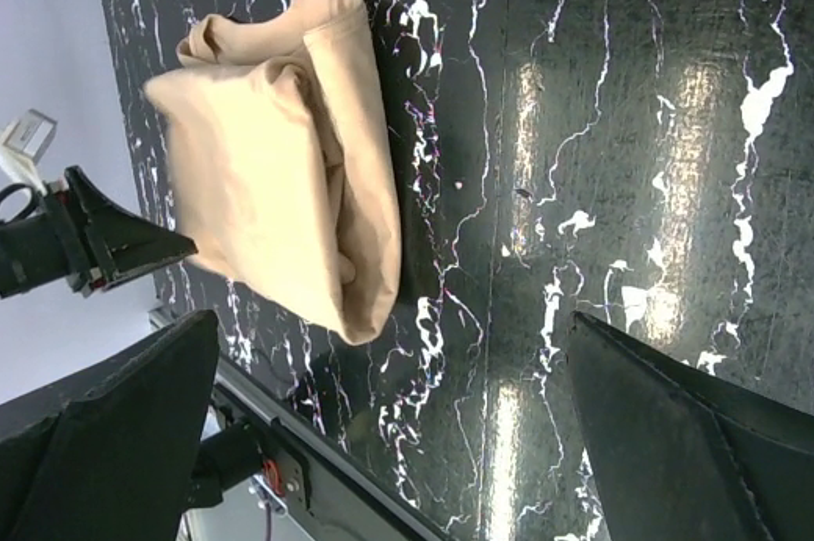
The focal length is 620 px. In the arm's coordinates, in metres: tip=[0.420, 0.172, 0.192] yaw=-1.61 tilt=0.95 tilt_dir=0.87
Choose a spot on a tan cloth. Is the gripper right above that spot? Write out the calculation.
Tan cloth: pixel (274, 111)
Where the gripper would land: (701, 192)
Gap right in the image ≈ -0.249 m
Gap up in the image ≈ 0.015 m
Image right, in the arm's axes = (cos(yaw), sin(yaw)) = (cos(-1.61), sin(-1.61)) = (-0.039, -0.999)
Image up, in the arm's axes = (-sin(yaw), cos(yaw)) = (0.999, -0.039)
Move = gap right * image right + gap up * image up = -0.249 * (-0.039, -0.999) + 0.015 * (0.999, -0.039) = (0.025, 0.248) m
New position = tip + move = (0.420, 0.172) + (0.025, 0.248) = (0.445, 0.420) m
Length of the move = sqrt(0.025^2 + 0.248^2) = 0.249 m
Lined up (within 0.02 m)? 0.249 >= 0.02, so no
